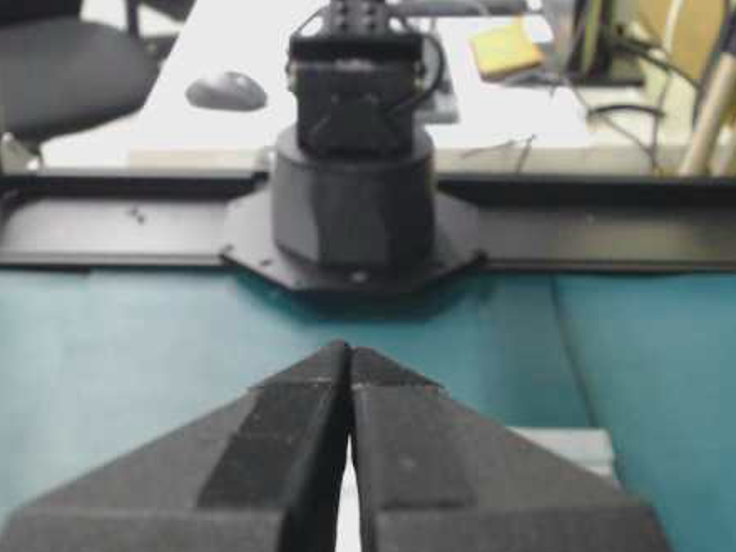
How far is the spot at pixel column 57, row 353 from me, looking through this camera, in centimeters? 70.4 centimeters
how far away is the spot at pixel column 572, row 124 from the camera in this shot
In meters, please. 1.294 meters
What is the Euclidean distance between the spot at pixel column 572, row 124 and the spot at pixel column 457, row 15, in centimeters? 45.3 centimeters
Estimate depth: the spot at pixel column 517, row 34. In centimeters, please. 152.6 centimeters
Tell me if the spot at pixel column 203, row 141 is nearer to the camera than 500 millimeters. Nope
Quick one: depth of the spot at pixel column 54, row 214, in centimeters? 89.3 centimeters
